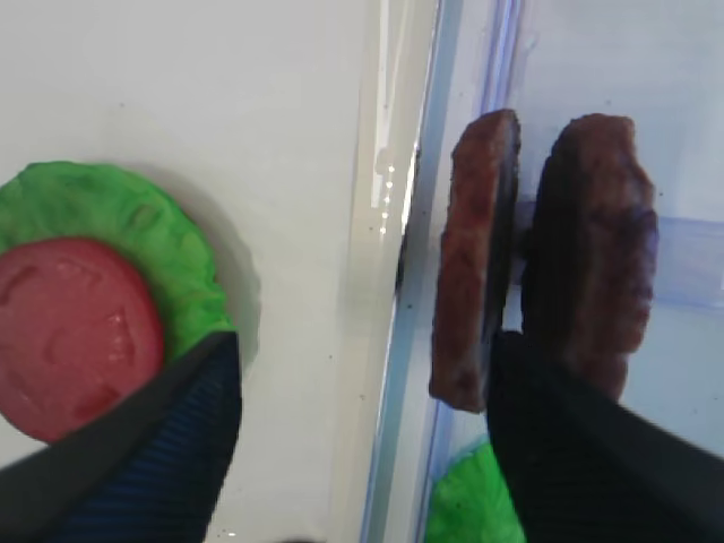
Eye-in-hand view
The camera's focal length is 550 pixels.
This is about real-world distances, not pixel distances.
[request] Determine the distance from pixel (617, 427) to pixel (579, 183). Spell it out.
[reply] Eight centimetres
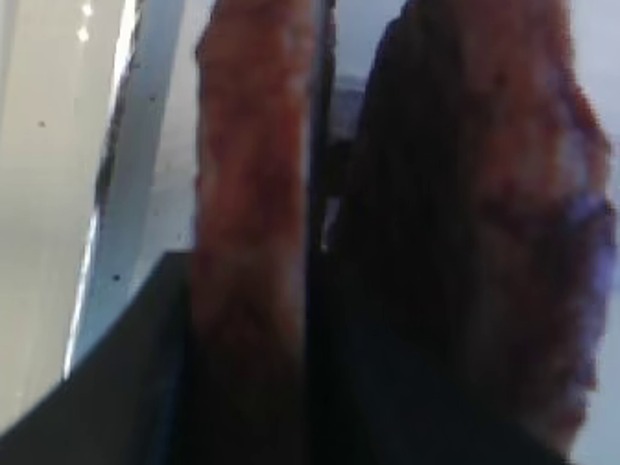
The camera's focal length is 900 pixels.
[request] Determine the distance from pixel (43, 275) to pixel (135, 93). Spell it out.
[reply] Four centimetres
